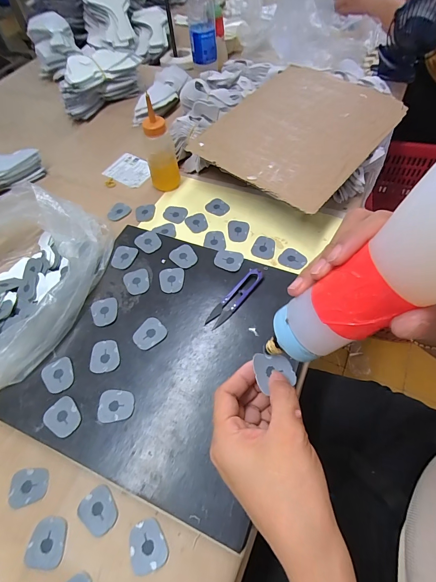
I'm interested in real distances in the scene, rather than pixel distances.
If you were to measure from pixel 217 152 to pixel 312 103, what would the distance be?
20.3 centimetres

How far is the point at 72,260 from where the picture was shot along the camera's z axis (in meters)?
0.390

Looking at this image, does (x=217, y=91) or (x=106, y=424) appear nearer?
(x=106, y=424)

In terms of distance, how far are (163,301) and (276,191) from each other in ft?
0.728

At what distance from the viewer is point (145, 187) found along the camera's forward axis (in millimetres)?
554

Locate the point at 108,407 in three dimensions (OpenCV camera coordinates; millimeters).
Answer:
(-120, 127, 331)

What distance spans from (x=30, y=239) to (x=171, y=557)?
47.4cm

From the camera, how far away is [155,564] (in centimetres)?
27.8

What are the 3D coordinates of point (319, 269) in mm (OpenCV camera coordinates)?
(68, -14, 203)

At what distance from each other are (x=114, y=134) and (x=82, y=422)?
0.591m

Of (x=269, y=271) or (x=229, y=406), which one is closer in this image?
(x=229, y=406)

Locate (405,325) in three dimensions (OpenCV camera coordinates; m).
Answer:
(0.098, 0.018, 0.158)

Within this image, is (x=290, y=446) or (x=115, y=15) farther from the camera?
(x=115, y=15)

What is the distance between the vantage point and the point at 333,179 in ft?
1.447

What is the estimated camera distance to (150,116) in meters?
0.446

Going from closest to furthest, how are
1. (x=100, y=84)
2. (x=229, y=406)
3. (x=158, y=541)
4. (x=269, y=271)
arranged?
(x=229, y=406), (x=158, y=541), (x=269, y=271), (x=100, y=84)

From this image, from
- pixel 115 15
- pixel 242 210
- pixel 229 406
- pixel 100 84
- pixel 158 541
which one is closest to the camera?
pixel 229 406

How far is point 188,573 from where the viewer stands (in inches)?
10.79

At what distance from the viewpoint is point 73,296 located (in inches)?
14.91

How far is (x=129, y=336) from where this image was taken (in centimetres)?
37.2

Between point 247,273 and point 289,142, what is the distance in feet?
0.782

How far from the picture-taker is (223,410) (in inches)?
8.48

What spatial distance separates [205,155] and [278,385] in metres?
0.390
